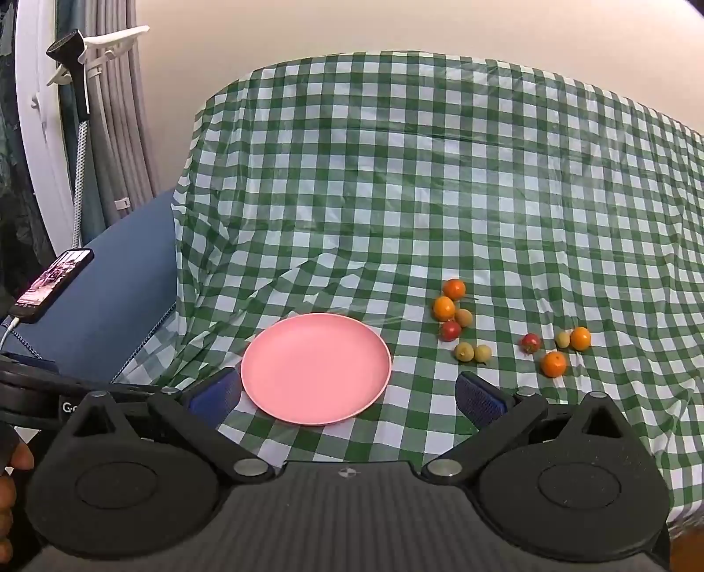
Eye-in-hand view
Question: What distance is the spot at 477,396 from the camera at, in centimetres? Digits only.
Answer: 10.8

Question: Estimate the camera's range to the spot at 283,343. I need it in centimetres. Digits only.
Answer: 47.2

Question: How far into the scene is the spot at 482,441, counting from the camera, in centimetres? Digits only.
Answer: 6.5

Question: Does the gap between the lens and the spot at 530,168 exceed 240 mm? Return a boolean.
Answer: true

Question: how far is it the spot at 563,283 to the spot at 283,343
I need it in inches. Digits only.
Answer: 20.1

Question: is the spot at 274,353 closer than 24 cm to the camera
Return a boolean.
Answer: false

